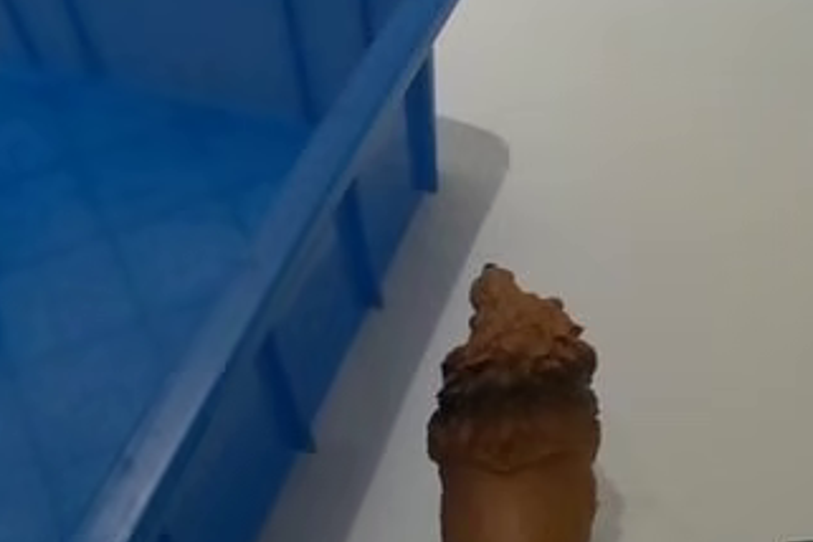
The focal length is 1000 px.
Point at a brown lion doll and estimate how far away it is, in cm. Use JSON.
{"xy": [512, 434], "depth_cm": 18.5}
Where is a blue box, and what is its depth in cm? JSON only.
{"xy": [153, 89], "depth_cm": 31.7}
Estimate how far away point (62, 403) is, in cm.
25.0
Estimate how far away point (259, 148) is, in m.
0.307
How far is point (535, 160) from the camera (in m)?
0.317
